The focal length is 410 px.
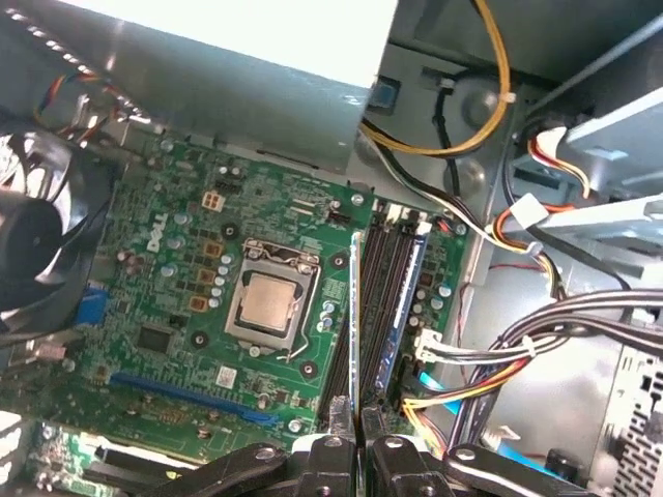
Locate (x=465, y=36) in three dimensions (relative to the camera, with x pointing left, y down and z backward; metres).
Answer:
(-0.085, -0.137, -0.256)

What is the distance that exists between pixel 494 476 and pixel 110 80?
0.769 feet

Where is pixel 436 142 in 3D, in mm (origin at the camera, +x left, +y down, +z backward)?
(-75, -79, -290)

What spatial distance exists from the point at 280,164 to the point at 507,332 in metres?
0.180

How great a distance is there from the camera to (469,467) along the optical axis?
9.1 cm

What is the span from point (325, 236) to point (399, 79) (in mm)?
124

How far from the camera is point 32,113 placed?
187 millimetres

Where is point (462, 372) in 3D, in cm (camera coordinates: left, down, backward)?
(-9.4, 8.3, -28.9)

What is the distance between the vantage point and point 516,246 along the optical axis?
10.14 inches

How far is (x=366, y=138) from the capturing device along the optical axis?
0.268 m

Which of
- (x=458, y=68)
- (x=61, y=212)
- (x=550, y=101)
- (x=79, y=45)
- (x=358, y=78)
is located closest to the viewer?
(x=358, y=78)

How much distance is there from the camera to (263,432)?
0.256 meters

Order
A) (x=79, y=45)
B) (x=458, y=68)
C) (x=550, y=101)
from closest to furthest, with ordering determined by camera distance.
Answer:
(x=79, y=45) < (x=550, y=101) < (x=458, y=68)

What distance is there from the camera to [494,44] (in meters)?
0.208

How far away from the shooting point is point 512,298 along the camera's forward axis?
0.295 m

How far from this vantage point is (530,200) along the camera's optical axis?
202mm

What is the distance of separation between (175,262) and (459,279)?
0.196m

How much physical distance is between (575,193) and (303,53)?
240mm

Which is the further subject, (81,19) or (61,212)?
(61,212)

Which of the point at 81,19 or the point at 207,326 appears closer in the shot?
the point at 81,19

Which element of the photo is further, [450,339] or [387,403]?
[450,339]

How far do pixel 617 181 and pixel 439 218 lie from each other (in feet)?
0.371

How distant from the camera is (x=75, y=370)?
0.269 m
